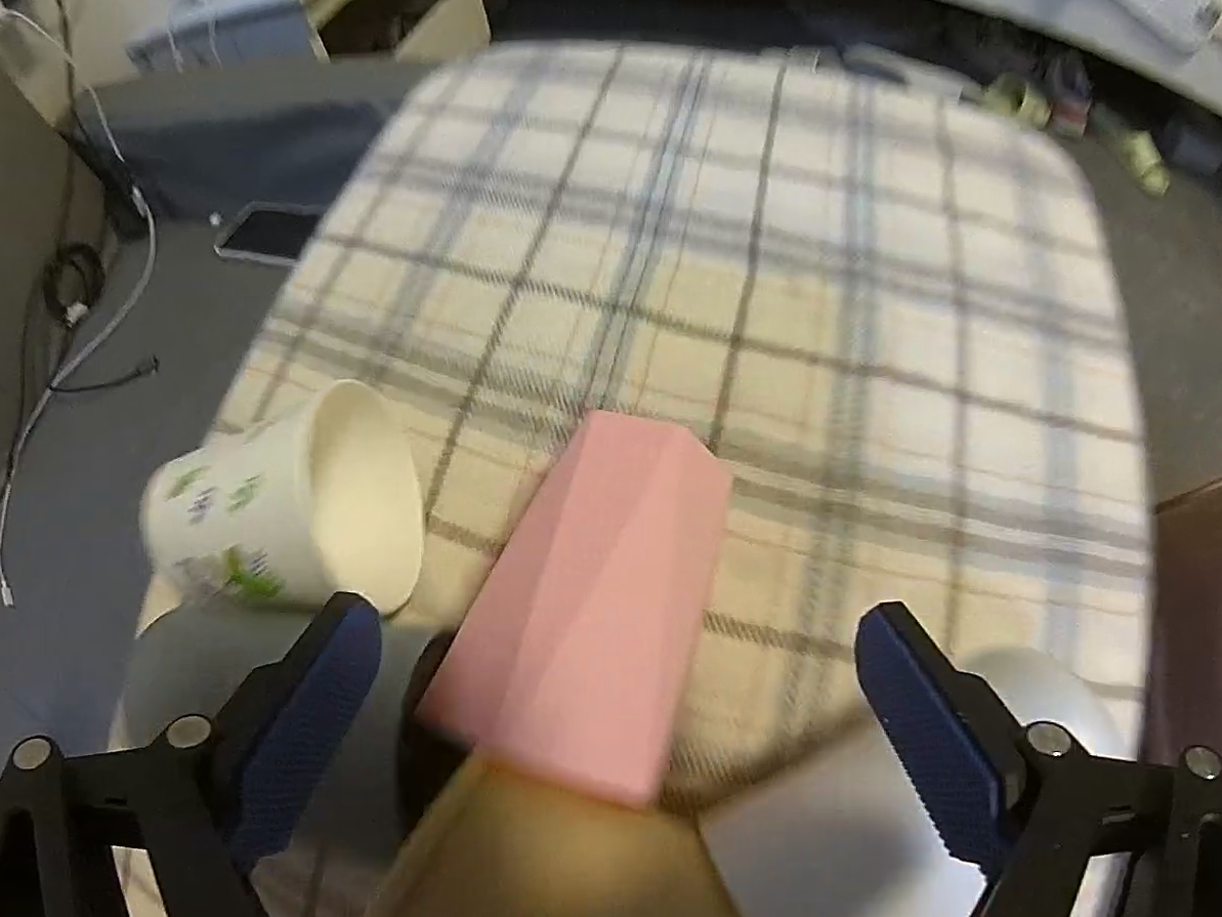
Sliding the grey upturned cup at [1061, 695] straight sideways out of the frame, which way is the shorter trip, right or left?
right
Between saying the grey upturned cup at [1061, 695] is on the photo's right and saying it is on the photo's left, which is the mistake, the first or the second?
the second
